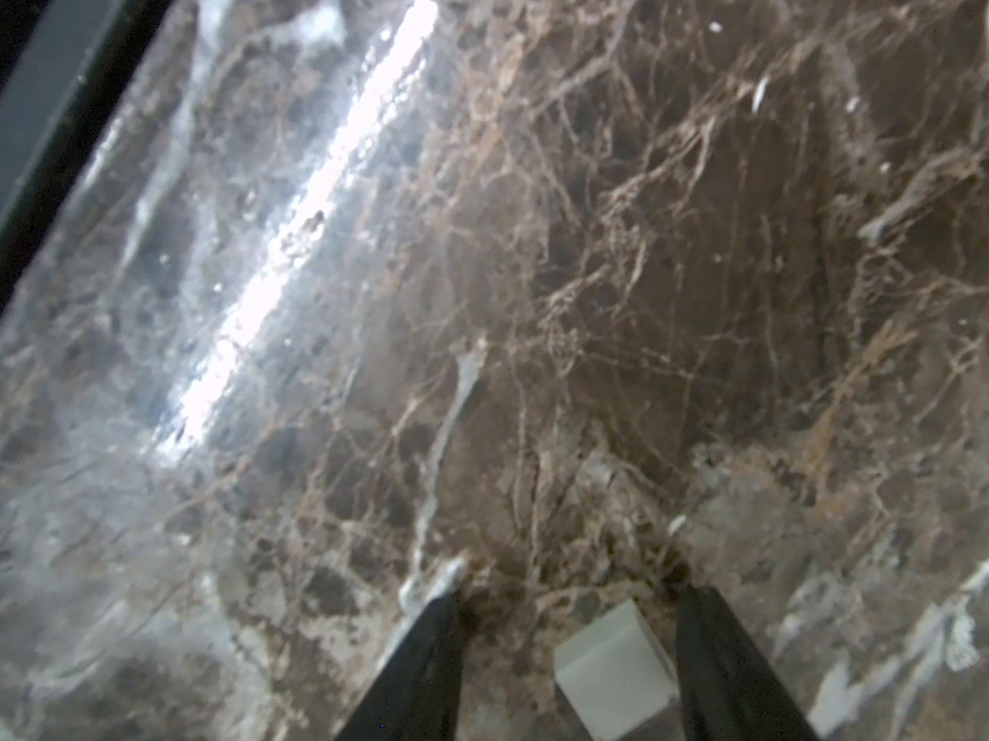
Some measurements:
Input: What depth would a depth sensor at the camera report for the small white plastic block in inches? Answer in JSON.
Output: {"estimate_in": 3.8}
Input: What's the minimum gripper opening that fits around the small white plastic block in inches? Answer in JSON.
Output: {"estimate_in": 0.8}
